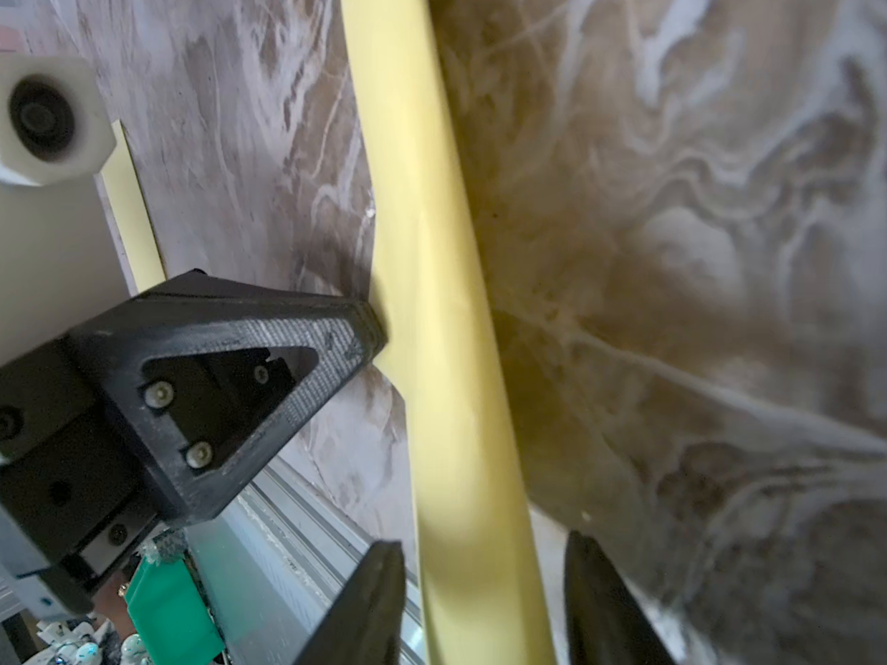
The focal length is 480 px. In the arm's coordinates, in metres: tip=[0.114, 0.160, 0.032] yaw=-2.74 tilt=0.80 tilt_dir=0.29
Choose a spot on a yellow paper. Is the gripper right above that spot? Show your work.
Yellow paper: at (473, 490)
Spot straight below the gripper: (489, 563)
Error right in the image ≈ -0.004 m
Error up in the image ≈ 0.015 m
Image right, in the arm's axes = (cos(yaw), sin(yaw)) = (cos(-2.74), sin(-2.74)) = (-0.920, -0.391)
Image up, in the arm's axes = (-sin(yaw), cos(yaw)) = (0.391, -0.920)
Move = error right × image right + error up × image up = -0.004 × (-0.920, -0.391) + 0.015 × (0.391, -0.920) = (0.010, -0.012) m
Target = tip + move = (0.114, 0.160) + (0.010, -0.012) = (0.124, 0.148) m
Length of the move = √(0.010² + (-0.012)²) = 0.016 m
Lined up (within 0.02 m)? 0.016 < 0.02, so yes
